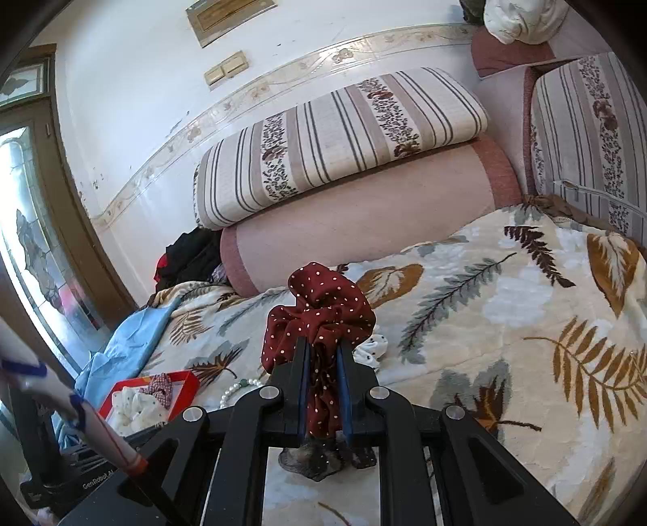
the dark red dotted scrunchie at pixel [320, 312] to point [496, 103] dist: 0.720 metres
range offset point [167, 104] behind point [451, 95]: 0.298 metres
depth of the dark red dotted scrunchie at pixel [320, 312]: 0.119 metres
